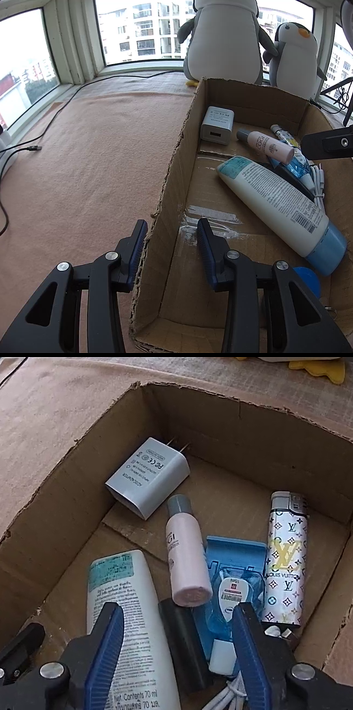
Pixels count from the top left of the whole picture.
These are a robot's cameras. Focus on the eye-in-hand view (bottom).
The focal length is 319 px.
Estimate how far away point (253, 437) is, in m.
0.181
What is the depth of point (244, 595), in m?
0.155
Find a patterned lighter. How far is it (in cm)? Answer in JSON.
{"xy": [286, 559], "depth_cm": 16.8}
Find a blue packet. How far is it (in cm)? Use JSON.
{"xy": [235, 584], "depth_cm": 15.7}
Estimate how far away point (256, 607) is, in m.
0.156
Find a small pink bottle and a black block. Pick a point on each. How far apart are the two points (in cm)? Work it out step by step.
Small pink bottle: at (185, 564), depth ~ 16.1 cm
Black block: at (185, 645), depth ~ 15.5 cm
Difference in the image plane ~ 4.1 cm
Depth difference = 16.1 - 15.5 = 0.6 cm
Straight-line distance = sqrt(difference in the image plane**2 + depth difference**2) = sqrt(4.1**2 + 0.6**2) = 4.1 cm
